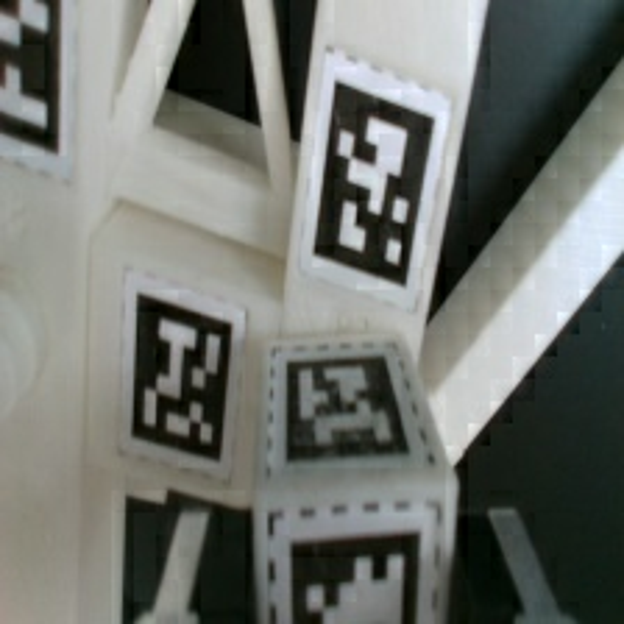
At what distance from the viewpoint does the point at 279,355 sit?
9.1 cm

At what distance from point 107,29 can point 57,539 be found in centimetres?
6.7

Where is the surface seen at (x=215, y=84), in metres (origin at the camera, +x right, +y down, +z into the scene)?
(-0.041, -0.051, 0.180)

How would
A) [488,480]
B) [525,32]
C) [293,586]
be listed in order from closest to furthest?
[293,586] → [525,32] → [488,480]

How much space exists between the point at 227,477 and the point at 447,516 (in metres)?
0.054

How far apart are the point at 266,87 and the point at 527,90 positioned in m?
0.135

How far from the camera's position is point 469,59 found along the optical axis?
8.4 cm

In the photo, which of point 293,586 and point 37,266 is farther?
point 37,266

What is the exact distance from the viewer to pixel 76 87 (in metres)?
0.083

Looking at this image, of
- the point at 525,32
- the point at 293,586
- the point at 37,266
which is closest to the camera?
the point at 293,586

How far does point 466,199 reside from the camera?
19.2cm

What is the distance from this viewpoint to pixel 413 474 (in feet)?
0.214

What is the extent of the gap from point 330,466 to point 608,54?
0.178 metres

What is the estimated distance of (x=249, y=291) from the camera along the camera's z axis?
93mm

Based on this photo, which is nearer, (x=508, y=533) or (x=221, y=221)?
(x=508, y=533)

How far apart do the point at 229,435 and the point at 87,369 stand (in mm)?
31

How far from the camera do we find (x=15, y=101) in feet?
0.269

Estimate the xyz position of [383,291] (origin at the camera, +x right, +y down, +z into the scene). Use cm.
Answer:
(1.4, -0.2, 9.3)

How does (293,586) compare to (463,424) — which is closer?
(293,586)

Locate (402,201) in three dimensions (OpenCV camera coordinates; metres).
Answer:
(0.017, -0.012, 0.089)

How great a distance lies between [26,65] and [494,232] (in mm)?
176

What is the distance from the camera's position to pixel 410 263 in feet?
0.301

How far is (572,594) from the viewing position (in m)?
0.240
